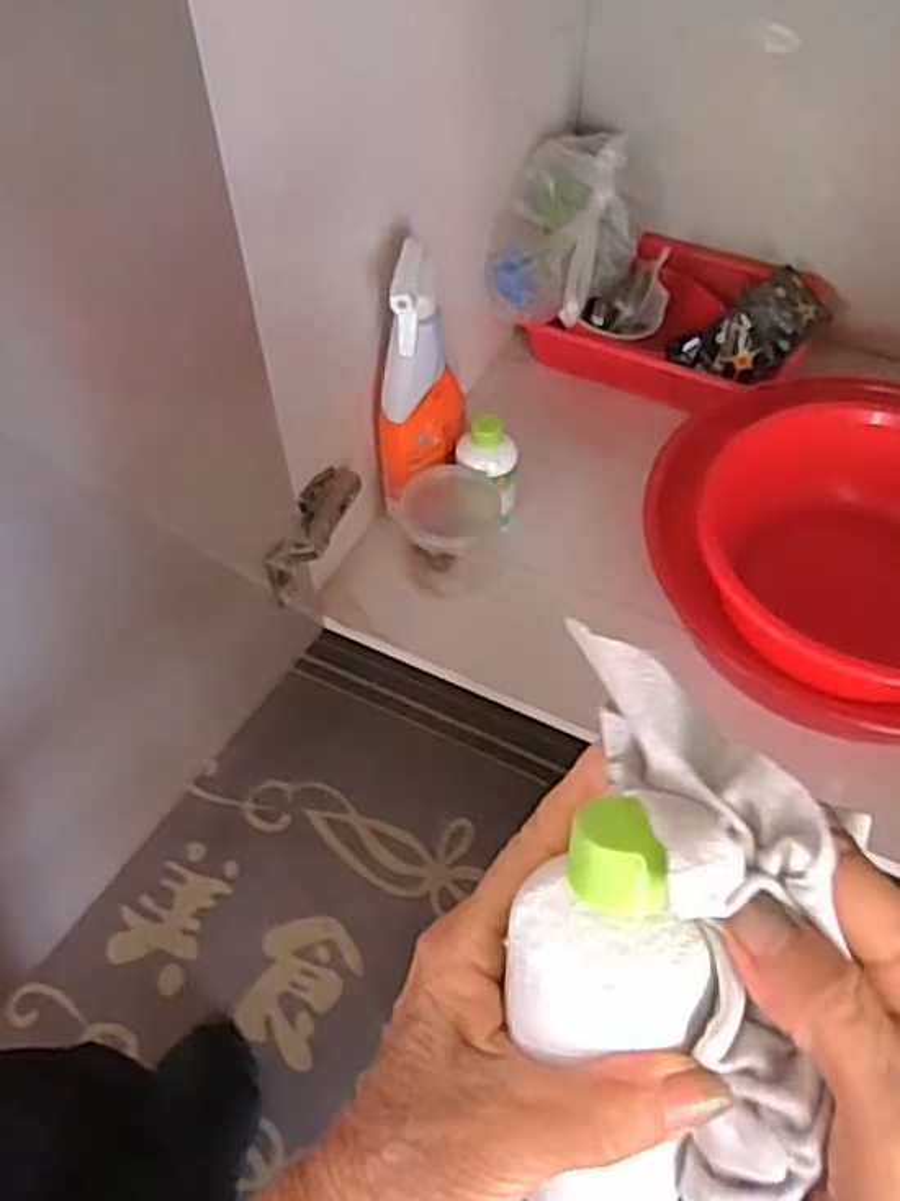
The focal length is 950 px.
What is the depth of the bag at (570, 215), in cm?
89.8
